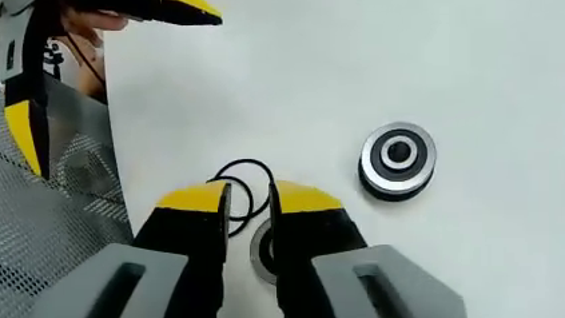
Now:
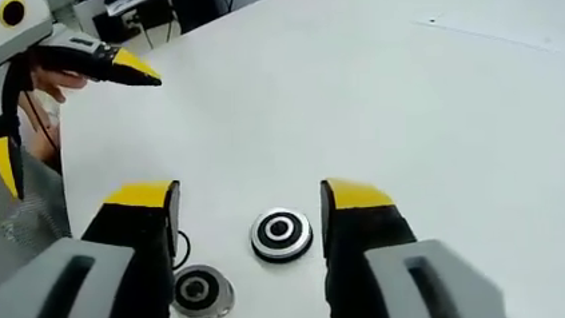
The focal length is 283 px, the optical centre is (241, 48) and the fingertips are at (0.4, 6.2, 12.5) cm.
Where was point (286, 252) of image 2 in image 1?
[406, 187]
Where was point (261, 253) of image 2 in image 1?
[372, 186]
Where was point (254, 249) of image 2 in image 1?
[363, 181]
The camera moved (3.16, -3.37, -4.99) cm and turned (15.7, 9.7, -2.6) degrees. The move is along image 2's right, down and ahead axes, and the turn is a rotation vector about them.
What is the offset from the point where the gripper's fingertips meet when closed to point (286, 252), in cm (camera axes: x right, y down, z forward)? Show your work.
Same point in image 1: (406, 187)
Lens distortion: too large to triangulate
Depth: about 14.8 cm
Right of the camera: about 3.0 cm
Down from the camera: about 13.3 cm
Offset = (right, down, depth) - fingertips = (3.0, 13.3, 14.8) - (0.4, 6.2, 12.5) = (2.6, 7.1, 2.3) cm
Between the fingers? no
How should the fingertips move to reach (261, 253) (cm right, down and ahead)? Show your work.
Same point in image 1: (372, 186)
Lens distortion: too large to triangulate
Depth: about 15.5 cm
Right of the camera: about 1.3 cm
Down from the camera: about 13.8 cm
Offset = (right, down, depth) - fingertips = (1.3, 13.8, 15.5) - (0.4, 6.2, 12.5) = (0.9, 7.6, 3.0) cm
Between the fingers? no
